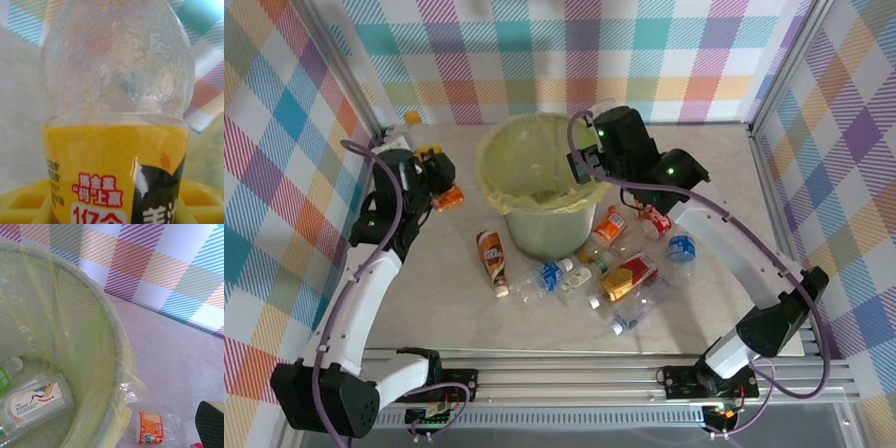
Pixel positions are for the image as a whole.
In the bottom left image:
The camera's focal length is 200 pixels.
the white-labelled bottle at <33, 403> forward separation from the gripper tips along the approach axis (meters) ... 0.158
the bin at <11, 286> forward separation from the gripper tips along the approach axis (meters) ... 0.199
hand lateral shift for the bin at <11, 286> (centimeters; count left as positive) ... 11.4
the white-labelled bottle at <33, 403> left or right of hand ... left
